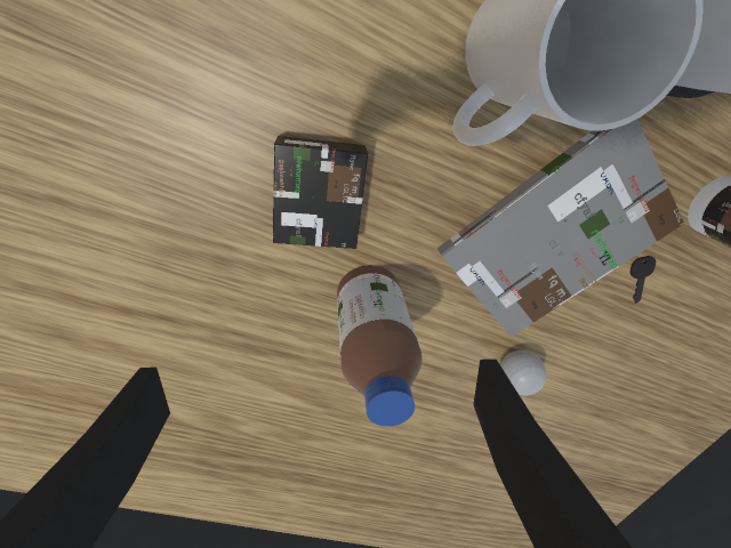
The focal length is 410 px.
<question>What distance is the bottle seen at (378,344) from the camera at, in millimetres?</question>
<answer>It's about 267 millimetres away.</answer>
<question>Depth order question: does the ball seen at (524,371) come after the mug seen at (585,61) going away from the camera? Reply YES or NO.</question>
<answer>YES</answer>
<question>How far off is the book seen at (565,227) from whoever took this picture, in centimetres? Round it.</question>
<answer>About 34 centimetres.</answer>
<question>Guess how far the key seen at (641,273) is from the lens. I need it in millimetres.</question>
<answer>Looks like 380 millimetres.</answer>
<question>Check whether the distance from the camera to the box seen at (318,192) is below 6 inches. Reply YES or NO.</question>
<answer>NO</answer>
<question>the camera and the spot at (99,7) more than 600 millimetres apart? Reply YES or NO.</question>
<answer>NO</answer>
